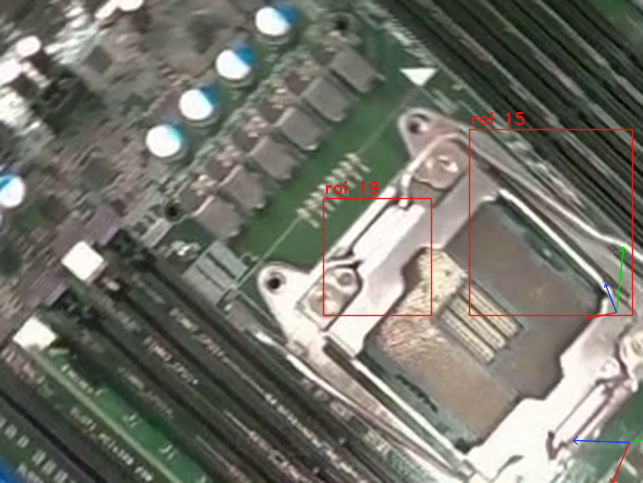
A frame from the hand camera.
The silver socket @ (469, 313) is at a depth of 22 centimeters.
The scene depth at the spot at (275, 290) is 22 centimeters.
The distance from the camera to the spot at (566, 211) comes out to 22 centimeters.
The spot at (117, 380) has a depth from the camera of 21 centimeters.
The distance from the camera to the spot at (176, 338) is 21 centimeters.
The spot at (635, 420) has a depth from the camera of 22 centimeters.
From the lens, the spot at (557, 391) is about 22 centimeters away.
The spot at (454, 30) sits 23 centimeters from the camera.
